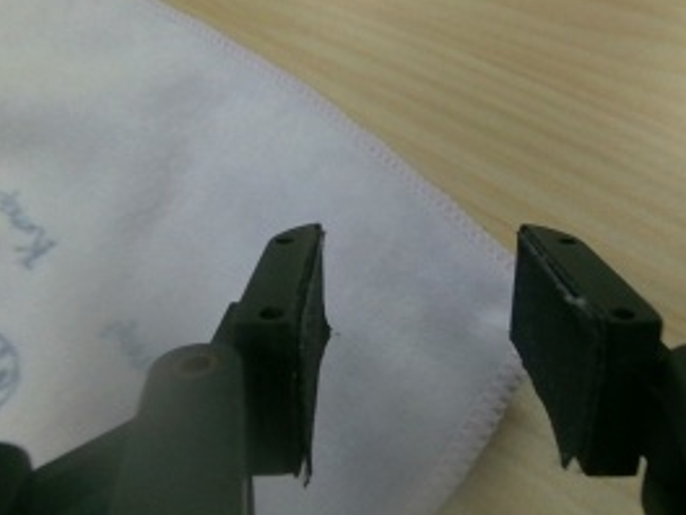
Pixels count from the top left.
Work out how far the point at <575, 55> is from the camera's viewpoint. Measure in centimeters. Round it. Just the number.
17

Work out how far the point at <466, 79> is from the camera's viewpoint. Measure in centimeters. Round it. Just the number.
17

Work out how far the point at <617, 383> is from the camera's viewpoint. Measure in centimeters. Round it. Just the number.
7

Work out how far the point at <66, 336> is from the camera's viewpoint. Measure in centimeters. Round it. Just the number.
12

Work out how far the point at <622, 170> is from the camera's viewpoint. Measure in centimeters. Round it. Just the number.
15

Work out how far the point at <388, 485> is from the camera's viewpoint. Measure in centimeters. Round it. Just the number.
10

